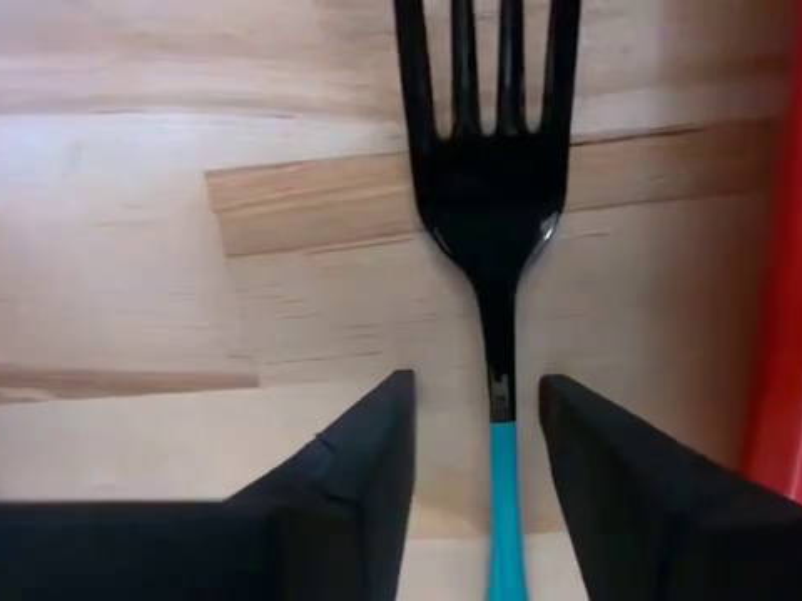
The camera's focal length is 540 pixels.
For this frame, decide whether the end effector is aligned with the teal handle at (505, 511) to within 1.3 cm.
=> No
